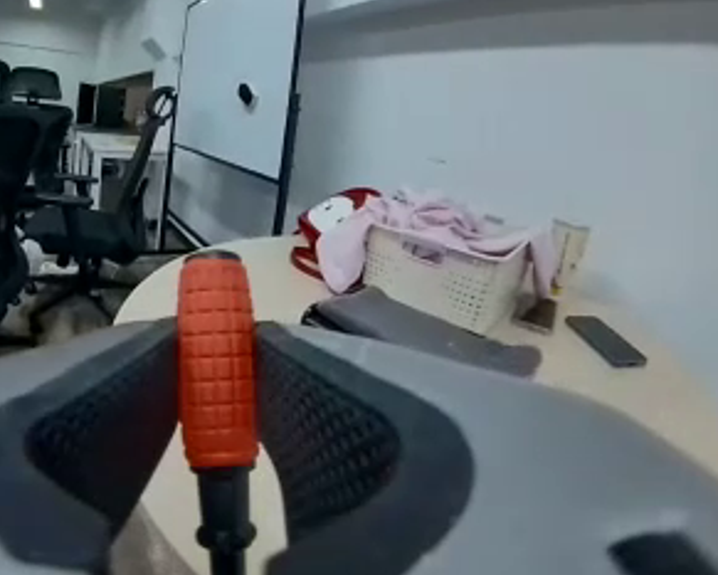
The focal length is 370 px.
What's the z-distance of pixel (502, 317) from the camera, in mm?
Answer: Looking through the camera, pixel (502, 317) is about 733 millimeters away.
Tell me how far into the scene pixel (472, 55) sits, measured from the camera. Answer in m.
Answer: In camera coordinates, pixel (472, 55) has a depth of 0.967 meters.
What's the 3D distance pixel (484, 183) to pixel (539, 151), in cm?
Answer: Pixel (484, 183) and pixel (539, 151) sit about 17.4 centimeters from each other.
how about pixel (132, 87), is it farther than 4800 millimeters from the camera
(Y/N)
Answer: N
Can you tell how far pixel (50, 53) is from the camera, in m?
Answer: From the viewpoint of this photo, pixel (50, 53) is 2.647 meters away.
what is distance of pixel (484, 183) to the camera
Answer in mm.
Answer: Along the camera's viewing axis, pixel (484, 183) is 1063 millimeters out.
